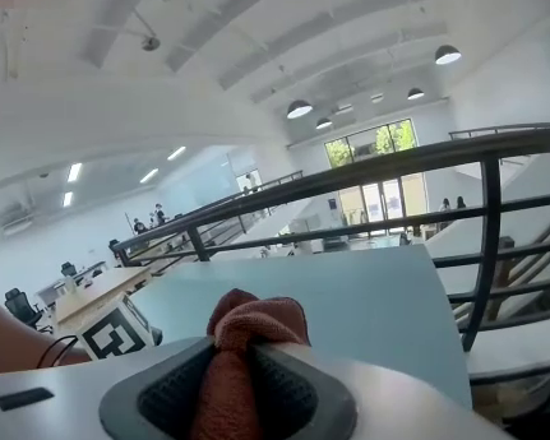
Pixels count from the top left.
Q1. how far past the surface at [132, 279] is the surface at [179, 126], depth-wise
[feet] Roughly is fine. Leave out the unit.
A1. 6

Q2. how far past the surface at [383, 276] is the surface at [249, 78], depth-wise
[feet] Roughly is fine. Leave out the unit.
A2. 12

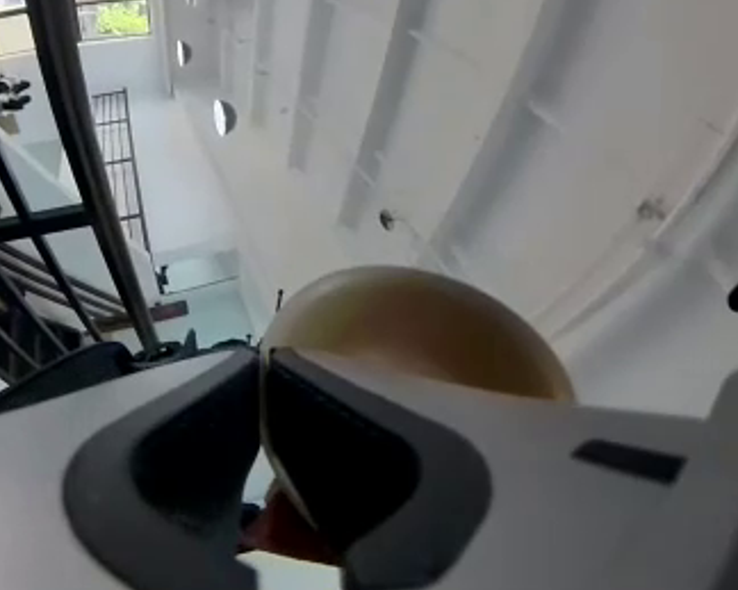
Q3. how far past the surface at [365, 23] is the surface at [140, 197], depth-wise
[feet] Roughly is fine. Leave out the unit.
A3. 4

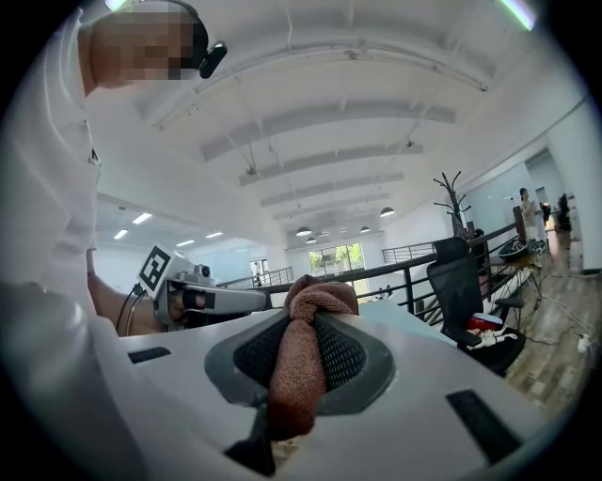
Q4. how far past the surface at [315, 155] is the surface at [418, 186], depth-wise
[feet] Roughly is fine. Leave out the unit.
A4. 2

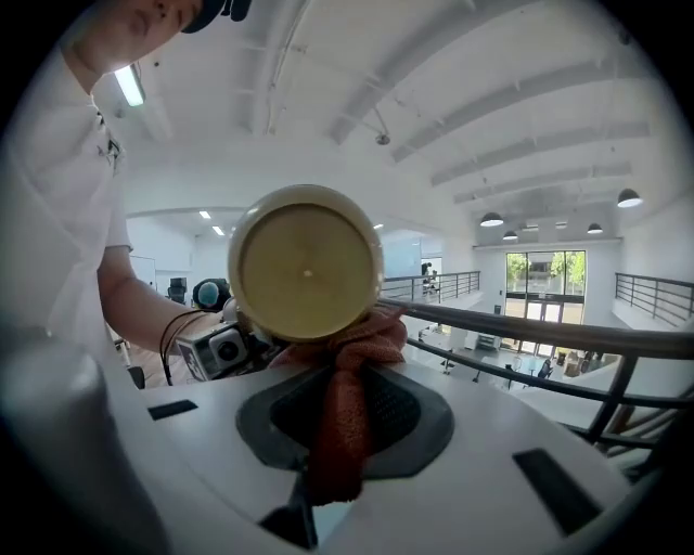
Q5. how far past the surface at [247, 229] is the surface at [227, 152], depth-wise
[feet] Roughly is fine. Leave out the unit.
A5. 5

